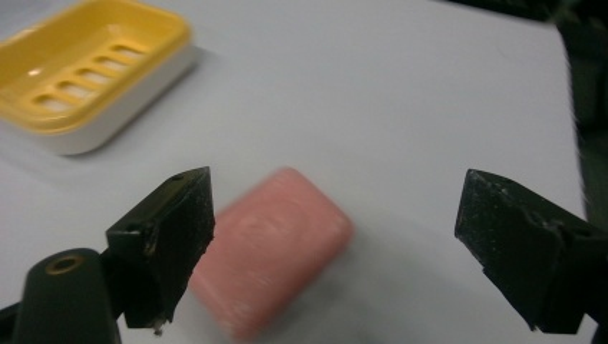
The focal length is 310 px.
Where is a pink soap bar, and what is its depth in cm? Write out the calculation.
Pixel: (284, 231)
Endpoints: (207, 305), (319, 192)
Size in pixels = sqrt((319 - 207)**2 + (305 - 192)**2) = 159 px
Actual size ~ 7.2 cm
Depth = focal length * actual size / size in pixels = 310 * 7.2 / 159 = 14.0 cm
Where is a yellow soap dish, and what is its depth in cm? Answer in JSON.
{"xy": [93, 60], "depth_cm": 23.5}
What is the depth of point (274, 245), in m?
0.138
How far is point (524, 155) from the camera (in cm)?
22.7
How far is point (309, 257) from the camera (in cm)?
13.8
